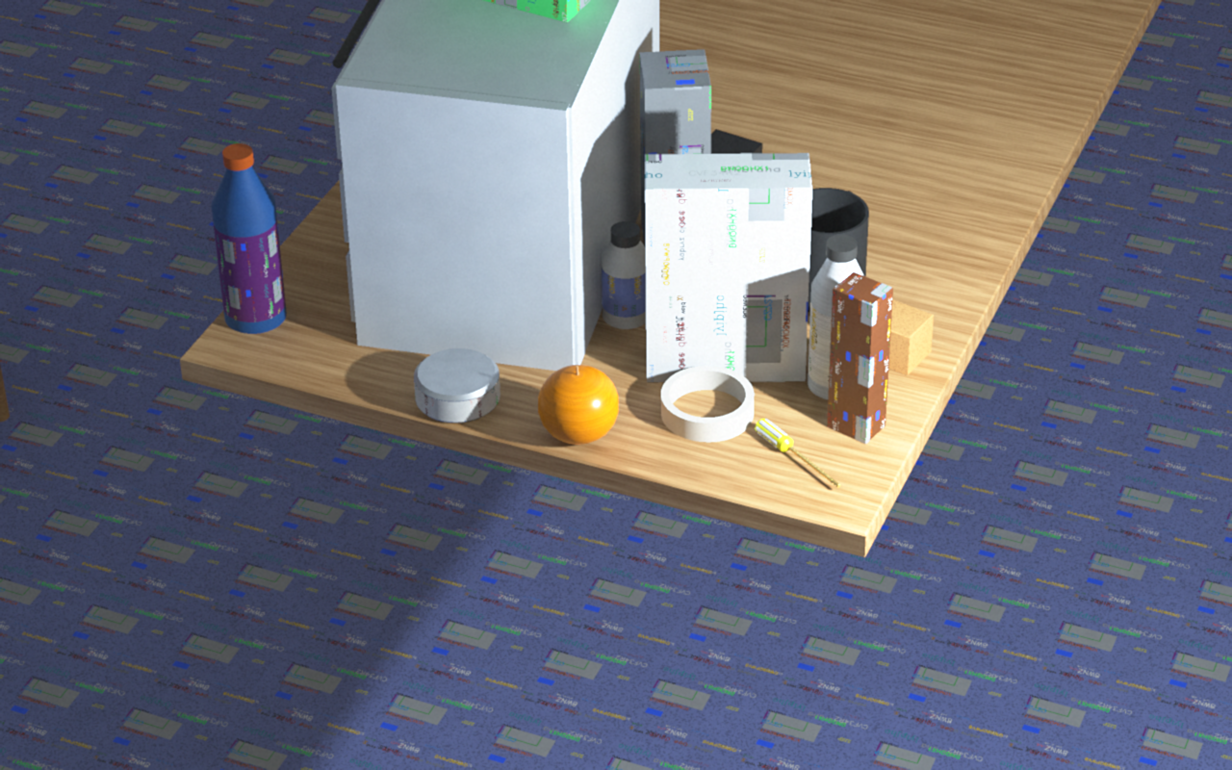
What distance is the screwdriver seen at (x=785, y=444) from the camera at?
=> The camera is 2.8 m from the screwdriver seen at (x=785, y=444).
Could you work out the distance between the bottle seen at (x=247, y=246) and the screwdriver seen at (x=785, y=444)?
=> Estimated: 0.6 m.
The bottle seen at (x=247, y=246) is how far from the camera?
=> 2.9 m from the camera.
How far away from the viewer does the box seen at (x=859, y=357) sit?
=> I'd estimate 2.8 m.
distance camera the spot at pixel (x=404, y=451)
=> Roughly 4.3 m from the viewpoint.
distance camera the spot at pixel (x=316, y=160)
=> Approximately 4.9 m.
Taking the spot at pixel (x=487, y=134) as the closer one, how much farther is the spot at pixel (x=678, y=588)?
=> Approximately 1.3 m.
How far is it from the box seen at (x=859, y=357) over to the spot at pixel (x=316, y=160)?
=> Roughly 2.3 m in a straight line.
